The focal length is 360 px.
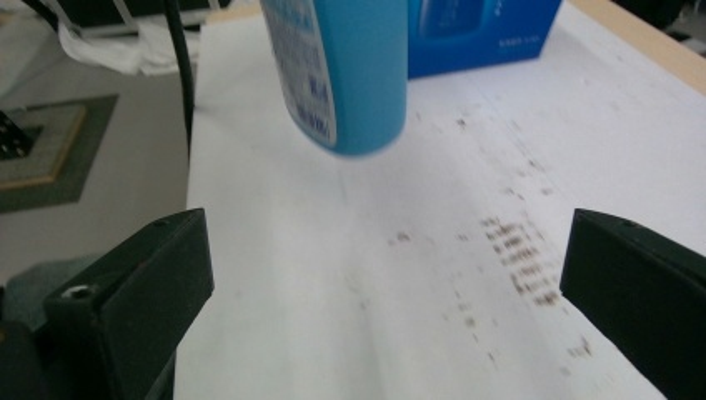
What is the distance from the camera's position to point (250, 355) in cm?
22.0

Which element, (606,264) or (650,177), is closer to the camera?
(606,264)

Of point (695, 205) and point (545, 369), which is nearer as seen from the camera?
point (545, 369)

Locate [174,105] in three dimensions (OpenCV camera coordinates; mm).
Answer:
(-713, -374, 1439)

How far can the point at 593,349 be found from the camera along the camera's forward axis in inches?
8.38

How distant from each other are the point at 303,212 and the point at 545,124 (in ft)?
0.789

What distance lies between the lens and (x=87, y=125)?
4.527 ft

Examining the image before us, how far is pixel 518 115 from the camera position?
34.9cm

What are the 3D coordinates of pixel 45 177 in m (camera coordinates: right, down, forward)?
(-1.016, -0.073, 1.190)

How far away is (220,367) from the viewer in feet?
0.711

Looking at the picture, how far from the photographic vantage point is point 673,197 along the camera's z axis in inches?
11.01

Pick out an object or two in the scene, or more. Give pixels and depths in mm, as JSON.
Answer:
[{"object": "sheet", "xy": [518, 250], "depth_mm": 257}, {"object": "blue cardboard box", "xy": [485, 34], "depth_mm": 368}]

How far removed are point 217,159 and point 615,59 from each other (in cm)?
44.1

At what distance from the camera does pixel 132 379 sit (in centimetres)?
6.0

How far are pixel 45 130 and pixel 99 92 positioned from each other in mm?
277

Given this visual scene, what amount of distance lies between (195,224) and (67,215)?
1.326m

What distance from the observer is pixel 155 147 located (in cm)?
128.9

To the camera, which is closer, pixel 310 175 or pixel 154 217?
pixel 310 175
